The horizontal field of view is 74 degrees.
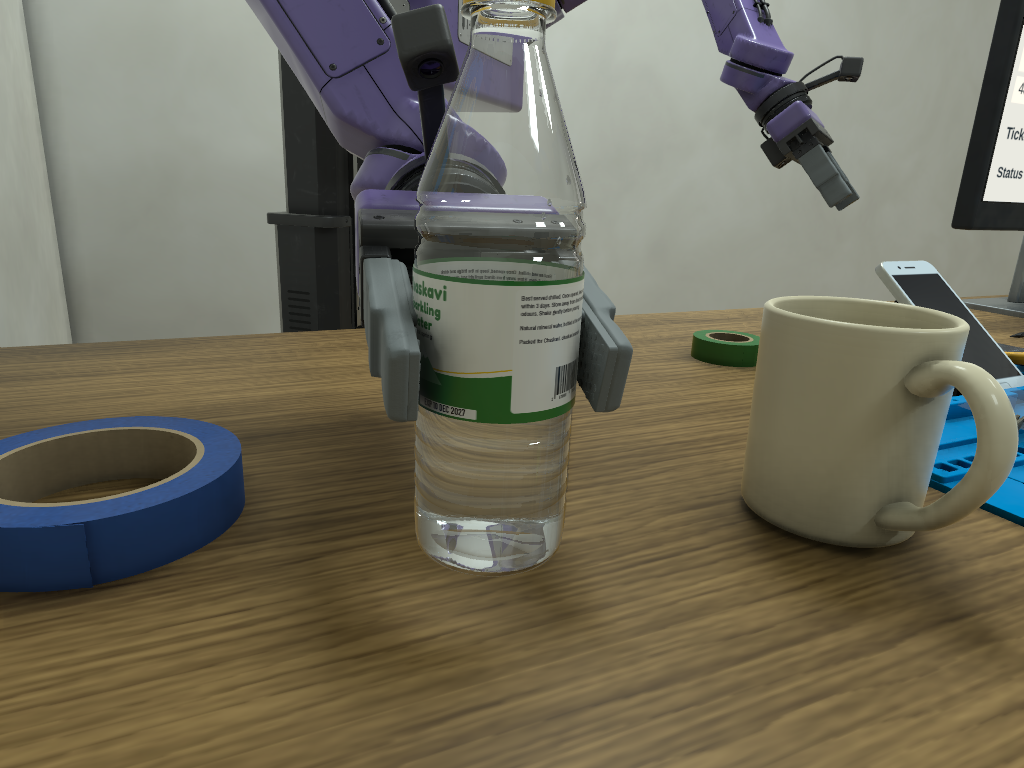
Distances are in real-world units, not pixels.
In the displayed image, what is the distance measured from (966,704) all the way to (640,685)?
0.317ft

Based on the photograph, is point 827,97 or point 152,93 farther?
point 827,97

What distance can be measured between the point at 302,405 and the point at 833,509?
1.021ft

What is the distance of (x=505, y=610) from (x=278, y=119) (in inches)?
62.23

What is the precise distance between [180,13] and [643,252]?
133.7 centimetres

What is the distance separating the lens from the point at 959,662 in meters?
0.220

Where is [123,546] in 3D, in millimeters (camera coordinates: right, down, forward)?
(-139, 58, 243)

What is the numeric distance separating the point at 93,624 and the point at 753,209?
7.557 feet

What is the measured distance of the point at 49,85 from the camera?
136.4 centimetres

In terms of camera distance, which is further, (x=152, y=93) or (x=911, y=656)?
(x=152, y=93)

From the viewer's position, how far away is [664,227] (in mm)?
2095

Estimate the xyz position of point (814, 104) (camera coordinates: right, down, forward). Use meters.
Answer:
(0.986, -0.911, 2.214)

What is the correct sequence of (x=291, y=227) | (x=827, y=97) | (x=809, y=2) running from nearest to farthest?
1. (x=291, y=227)
2. (x=809, y=2)
3. (x=827, y=97)

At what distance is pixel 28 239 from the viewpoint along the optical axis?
1.173 meters

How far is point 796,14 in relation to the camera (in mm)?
2087

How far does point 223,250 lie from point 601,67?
1109mm

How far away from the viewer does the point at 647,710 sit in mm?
194

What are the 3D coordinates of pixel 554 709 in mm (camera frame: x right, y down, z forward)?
(12, 93, 193)

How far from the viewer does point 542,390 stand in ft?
0.773

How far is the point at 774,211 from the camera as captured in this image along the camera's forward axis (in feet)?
7.436

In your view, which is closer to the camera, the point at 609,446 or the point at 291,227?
the point at 609,446

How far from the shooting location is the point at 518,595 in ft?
0.805

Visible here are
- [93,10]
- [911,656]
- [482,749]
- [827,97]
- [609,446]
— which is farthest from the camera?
[827,97]
